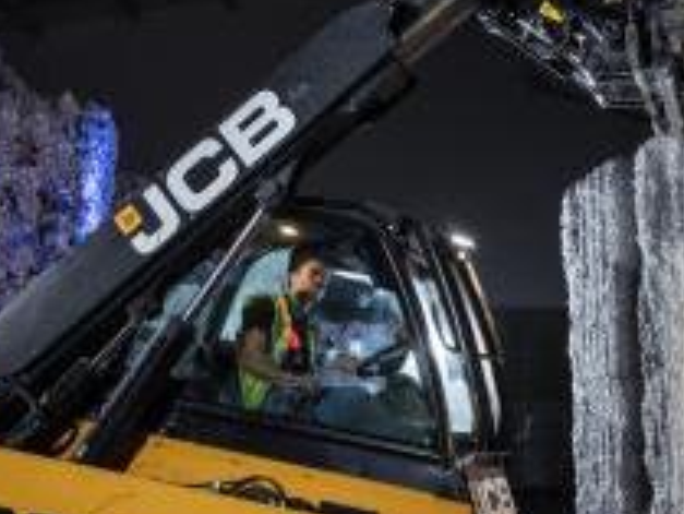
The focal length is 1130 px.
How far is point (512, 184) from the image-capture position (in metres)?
13.6

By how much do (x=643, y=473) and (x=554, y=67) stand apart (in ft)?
8.88

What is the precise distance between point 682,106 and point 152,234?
214 centimetres

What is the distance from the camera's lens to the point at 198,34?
1462 cm

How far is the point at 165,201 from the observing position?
4.78 meters

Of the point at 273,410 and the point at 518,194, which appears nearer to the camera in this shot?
the point at 273,410

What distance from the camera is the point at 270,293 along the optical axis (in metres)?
4.91

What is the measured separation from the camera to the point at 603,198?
22.4 ft

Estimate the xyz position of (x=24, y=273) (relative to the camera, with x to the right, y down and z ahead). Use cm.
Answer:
(-206, 13, 845)

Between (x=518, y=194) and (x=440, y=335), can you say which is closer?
(x=440, y=335)

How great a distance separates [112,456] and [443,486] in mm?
1251

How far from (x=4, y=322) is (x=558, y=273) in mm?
9281

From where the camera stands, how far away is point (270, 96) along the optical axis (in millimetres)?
4827

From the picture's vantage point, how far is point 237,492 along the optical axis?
4.37 metres

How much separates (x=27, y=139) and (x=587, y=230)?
3.96 meters

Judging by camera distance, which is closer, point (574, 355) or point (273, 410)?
point (273, 410)

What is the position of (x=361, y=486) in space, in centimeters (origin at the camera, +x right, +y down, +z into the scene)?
(9, 86, 430)

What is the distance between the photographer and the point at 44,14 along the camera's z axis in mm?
14465

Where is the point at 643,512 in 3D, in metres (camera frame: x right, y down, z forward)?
(1.82, 1.56, 6.65)

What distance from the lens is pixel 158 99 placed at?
14440mm

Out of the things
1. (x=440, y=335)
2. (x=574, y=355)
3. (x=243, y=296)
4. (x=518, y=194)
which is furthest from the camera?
(x=518, y=194)

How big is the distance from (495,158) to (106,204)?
212 inches

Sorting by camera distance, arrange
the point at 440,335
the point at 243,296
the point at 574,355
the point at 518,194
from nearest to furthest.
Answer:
the point at 440,335, the point at 243,296, the point at 574,355, the point at 518,194
